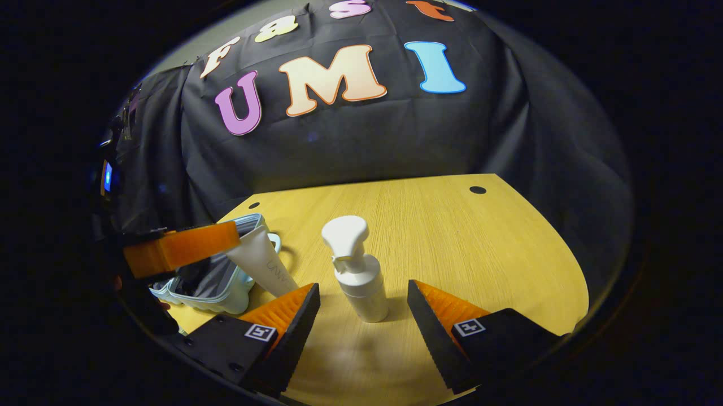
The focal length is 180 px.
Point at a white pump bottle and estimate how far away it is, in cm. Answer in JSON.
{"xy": [356, 270], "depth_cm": 15.0}
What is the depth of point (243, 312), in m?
0.23
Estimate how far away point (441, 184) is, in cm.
58.6
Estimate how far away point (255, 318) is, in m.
0.08
